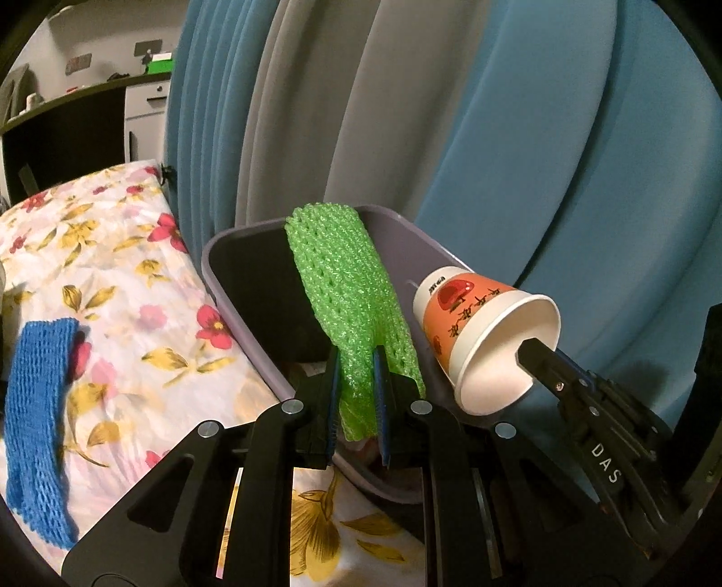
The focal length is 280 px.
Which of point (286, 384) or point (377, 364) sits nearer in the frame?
point (377, 364)

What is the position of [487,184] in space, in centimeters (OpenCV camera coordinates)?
(12.9, -10.3, 23.8)

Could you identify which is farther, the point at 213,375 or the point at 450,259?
the point at 450,259

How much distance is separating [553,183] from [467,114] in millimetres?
109

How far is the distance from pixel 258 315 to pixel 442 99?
1.004 feet

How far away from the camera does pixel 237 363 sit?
172 mm

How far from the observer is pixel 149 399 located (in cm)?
12.8

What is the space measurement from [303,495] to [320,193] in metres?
0.355

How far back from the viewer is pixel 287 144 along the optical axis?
32.4 centimetres

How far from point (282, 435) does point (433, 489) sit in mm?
40

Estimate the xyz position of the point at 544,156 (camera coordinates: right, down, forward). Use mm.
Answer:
(170, -119, 186)

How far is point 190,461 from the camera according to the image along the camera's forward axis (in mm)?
50

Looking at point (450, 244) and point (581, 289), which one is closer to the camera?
point (581, 289)

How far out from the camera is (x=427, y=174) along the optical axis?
0.981 feet

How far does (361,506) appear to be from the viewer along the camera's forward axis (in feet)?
0.409

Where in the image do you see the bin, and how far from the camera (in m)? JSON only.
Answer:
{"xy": [253, 312], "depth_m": 0.256}

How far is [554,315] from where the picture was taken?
0.400 feet

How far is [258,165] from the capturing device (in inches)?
13.29
